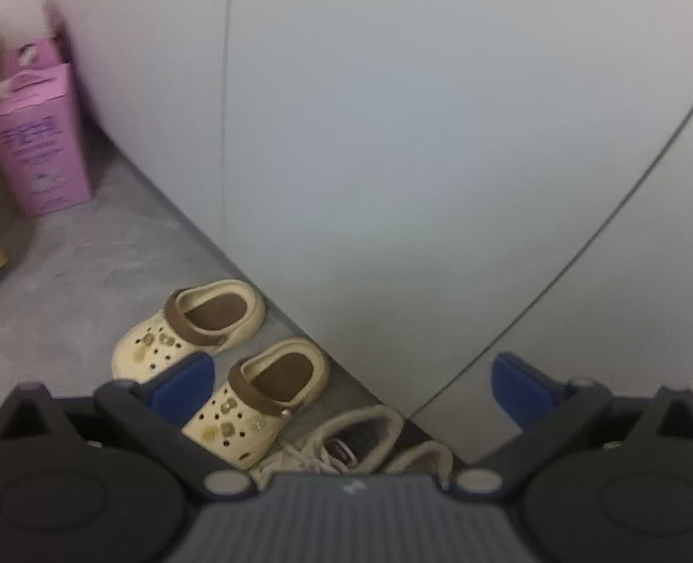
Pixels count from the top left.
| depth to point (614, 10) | 5.9 in |
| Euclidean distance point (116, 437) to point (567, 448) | 3.7 in |
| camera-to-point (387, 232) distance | 14.4 in |
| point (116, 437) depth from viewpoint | 3.2 in |
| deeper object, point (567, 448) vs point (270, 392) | point (270, 392) |
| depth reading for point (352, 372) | 22.8 in |
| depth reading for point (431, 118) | 10.5 in |
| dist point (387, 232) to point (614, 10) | 9.9 in |
